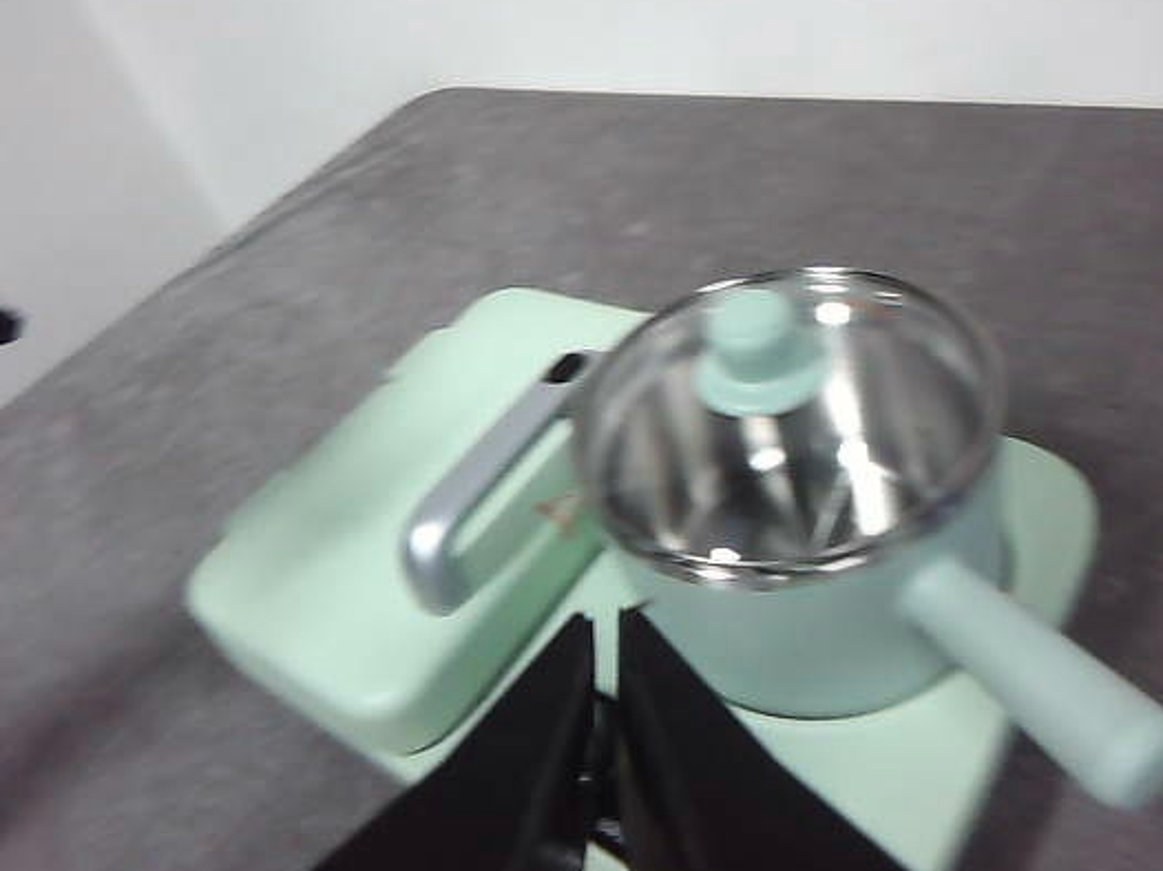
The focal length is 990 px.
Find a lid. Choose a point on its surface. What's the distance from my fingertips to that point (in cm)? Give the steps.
Where the fingertips would meet: pixel (609, 645), depth ≈ 12.3 cm
Lid: pixel (783, 425), depth ≈ 35.8 cm
Forward = object depth - fingertip depth = 35.8 - 12.3 = 23.5 cm
Right of the fingertips ≈ 6.5 cm
Down from the fingertips ≈ -2.3 cm
Distance = √(forward² + right² + down²) = √(23.5² + 6.5² + (-2.3)²) = 24.5 cm
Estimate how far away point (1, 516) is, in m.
0.73
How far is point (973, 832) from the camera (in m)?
0.38
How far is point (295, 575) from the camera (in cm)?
45.8
